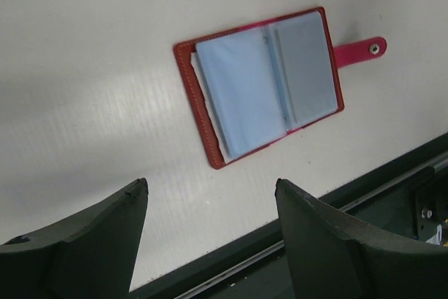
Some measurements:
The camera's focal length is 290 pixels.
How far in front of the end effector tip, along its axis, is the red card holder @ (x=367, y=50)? 18.0 cm along the approach axis.
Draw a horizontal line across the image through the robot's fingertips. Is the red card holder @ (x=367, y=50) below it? No.
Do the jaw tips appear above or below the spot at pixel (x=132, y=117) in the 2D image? The jaw tips appear below the spot at pixel (x=132, y=117) in the 2D image.
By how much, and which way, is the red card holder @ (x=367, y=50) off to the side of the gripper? 15.6 cm right.
